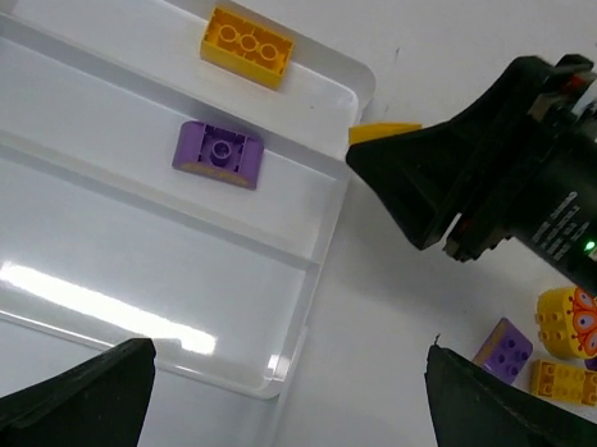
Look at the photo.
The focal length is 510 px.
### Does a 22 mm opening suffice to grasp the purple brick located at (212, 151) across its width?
no

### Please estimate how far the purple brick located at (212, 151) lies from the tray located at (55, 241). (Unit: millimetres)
123

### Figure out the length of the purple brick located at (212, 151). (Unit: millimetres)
59

